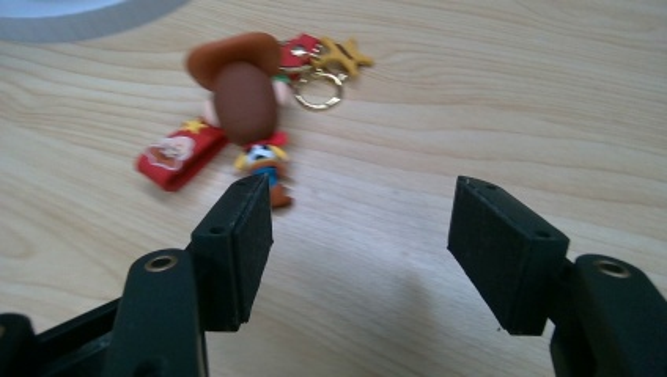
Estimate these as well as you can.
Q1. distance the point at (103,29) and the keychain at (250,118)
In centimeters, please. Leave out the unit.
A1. 12.8

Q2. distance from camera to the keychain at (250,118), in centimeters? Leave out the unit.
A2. 13.0

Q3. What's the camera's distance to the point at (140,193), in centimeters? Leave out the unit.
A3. 14.0

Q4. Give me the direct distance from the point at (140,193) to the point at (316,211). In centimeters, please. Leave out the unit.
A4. 7.3

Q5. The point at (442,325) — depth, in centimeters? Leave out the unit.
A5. 11.5

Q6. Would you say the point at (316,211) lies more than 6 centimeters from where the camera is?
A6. yes

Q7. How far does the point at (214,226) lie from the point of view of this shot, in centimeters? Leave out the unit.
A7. 7.0

